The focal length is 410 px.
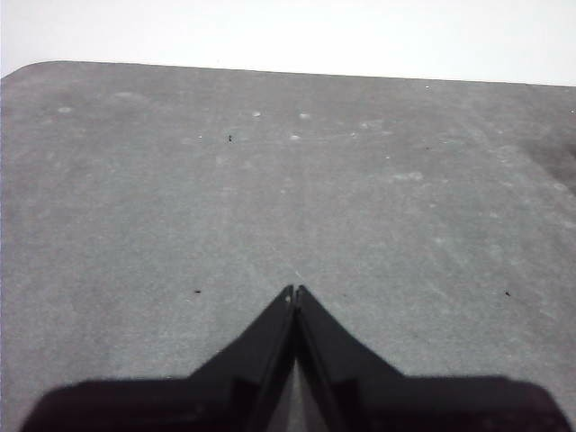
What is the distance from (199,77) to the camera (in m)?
0.645

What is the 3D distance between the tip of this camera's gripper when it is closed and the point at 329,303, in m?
0.144

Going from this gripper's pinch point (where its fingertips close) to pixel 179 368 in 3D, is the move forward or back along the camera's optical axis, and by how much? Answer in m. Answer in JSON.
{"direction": "forward", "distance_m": 0.092}

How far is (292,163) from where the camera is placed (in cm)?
43.2

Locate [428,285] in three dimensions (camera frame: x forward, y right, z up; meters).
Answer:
(0.294, 0.096, -0.050)

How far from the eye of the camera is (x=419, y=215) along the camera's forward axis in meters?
0.367

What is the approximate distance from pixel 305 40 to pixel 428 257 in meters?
0.483

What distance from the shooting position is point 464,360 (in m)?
0.243

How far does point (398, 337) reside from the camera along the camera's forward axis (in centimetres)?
25.3

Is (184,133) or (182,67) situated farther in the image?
(182,67)

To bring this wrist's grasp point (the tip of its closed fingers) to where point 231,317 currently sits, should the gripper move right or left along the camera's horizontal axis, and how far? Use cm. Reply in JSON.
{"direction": "left", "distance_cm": 3.9}

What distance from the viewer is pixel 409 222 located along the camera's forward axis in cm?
35.8

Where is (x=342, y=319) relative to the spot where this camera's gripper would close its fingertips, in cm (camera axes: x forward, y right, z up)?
(12.9, 3.1, -3.9)

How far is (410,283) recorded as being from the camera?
294mm

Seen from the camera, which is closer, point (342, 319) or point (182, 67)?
point (342, 319)

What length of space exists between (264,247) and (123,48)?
0.520 meters

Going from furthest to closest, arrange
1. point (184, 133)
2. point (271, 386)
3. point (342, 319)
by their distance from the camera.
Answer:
point (184, 133)
point (342, 319)
point (271, 386)

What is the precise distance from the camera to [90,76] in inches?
24.13

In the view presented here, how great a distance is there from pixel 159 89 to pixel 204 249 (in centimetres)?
36.8

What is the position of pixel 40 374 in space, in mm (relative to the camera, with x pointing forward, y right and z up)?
(216, -134, -83)

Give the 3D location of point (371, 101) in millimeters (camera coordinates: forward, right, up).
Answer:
(614, 115, 173)

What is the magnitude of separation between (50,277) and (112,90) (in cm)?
37.7

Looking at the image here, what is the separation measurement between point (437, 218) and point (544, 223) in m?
0.098

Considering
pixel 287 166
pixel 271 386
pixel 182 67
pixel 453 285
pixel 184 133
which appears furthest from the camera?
pixel 182 67

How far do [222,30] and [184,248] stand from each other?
47.4 centimetres

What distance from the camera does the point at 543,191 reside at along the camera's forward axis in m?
0.423
